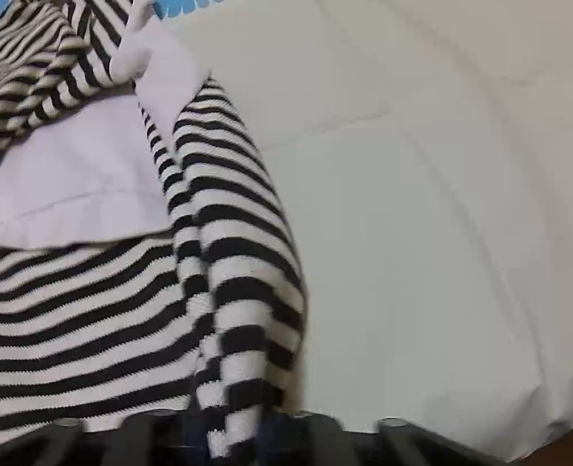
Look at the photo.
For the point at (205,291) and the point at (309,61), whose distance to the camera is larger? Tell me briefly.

The farther one is the point at (309,61).

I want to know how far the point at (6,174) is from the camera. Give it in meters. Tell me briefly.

About 0.245 m.

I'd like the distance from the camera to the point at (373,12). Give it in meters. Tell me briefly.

I'd say 0.296 m.

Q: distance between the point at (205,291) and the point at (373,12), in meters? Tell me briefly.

Straight line: 0.263 m.

